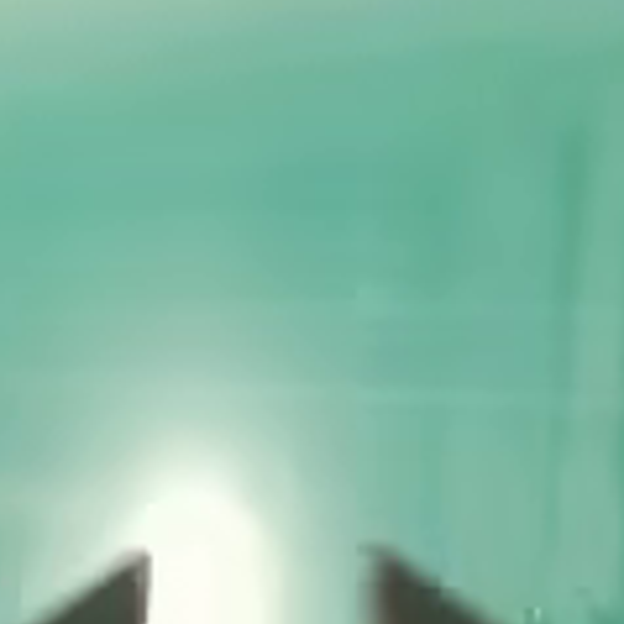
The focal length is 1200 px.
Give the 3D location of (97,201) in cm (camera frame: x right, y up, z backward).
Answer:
(-7.8, 4.0, -43.4)

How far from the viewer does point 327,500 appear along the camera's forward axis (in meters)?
0.385

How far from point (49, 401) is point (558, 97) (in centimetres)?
19.8

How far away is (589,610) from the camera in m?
0.359

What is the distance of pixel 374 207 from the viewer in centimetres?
40.8

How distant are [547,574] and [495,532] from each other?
0.064 feet

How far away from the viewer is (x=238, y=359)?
15.94 inches

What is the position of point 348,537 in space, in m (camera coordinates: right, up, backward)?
(0.012, -0.072, -0.381)

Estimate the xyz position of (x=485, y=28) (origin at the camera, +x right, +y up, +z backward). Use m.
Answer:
(0.056, 0.093, -0.411)

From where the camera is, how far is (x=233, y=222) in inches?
16.49

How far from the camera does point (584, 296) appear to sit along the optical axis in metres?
0.382

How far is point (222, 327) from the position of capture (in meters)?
0.410

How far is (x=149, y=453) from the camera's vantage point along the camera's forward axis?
1.329ft

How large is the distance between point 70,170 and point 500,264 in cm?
15.9

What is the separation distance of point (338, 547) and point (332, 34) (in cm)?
17.6

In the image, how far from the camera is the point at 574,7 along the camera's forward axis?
0.405 m

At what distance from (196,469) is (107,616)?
262 mm

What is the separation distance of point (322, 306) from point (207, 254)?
0.047 metres
